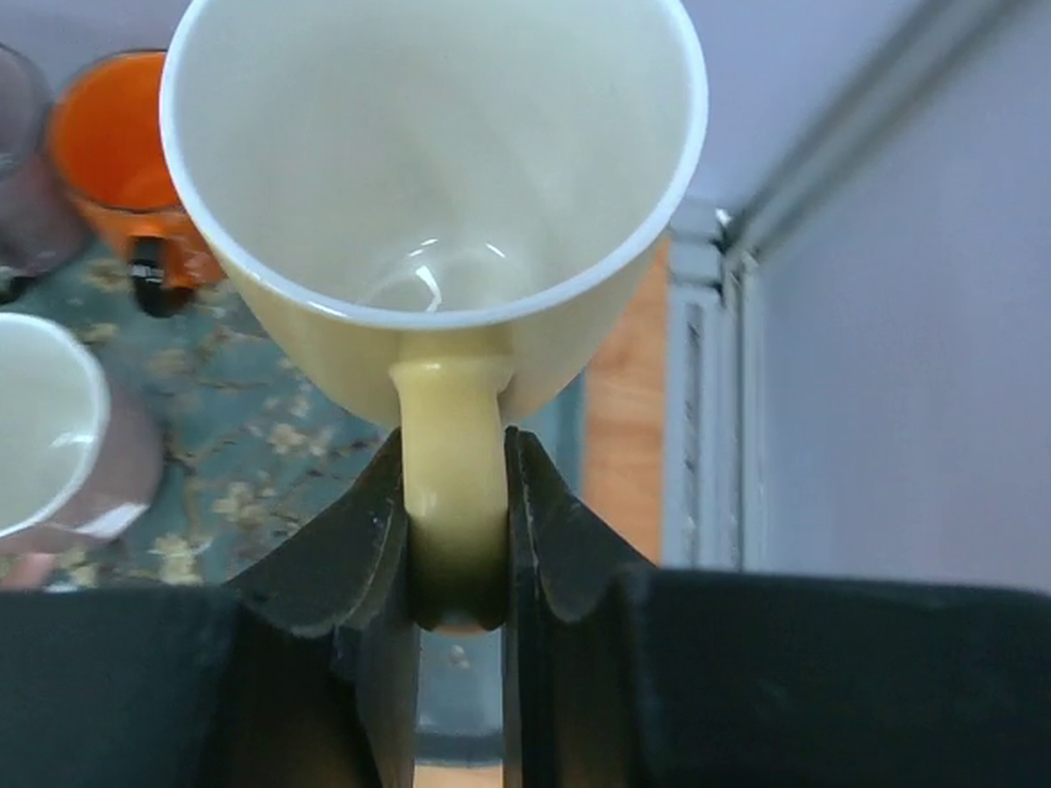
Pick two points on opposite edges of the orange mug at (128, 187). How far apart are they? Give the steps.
Physical span: about 12.1 cm
Edges: (96, 63), (163, 317)
Apparent span = sqrt((163 - 96)^2 + (317 - 63)^2) = 263 px
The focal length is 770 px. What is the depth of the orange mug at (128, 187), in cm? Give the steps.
Distance = focal length * physical span / apparent span = 770 * 12.1 / 263 = 35.4 cm
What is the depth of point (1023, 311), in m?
0.27
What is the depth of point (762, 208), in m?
0.46
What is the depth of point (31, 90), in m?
0.34
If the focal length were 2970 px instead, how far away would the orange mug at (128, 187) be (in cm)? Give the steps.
Distance = focal length * physical span / apparent span = 2970 * 12.1 / 263 = 136.6 cm
